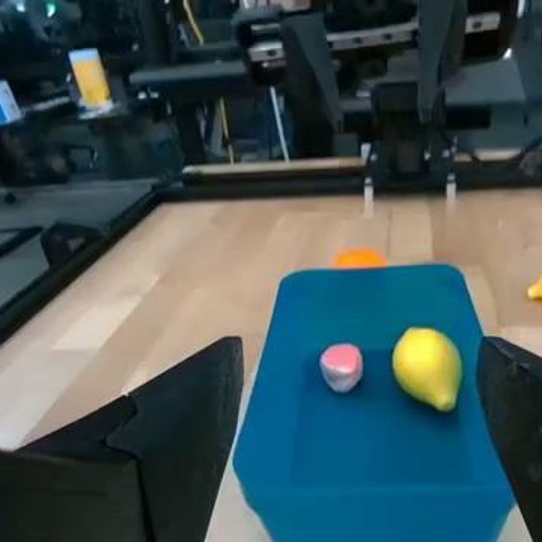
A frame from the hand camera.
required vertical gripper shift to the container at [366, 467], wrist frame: 14.3 centimeters down
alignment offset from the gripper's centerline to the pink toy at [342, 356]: 0.5 centimeters right and 10.7 centimeters down
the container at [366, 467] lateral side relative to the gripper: Right
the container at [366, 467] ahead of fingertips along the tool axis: 12.9 centimeters
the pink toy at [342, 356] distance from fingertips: 22.2 centimeters
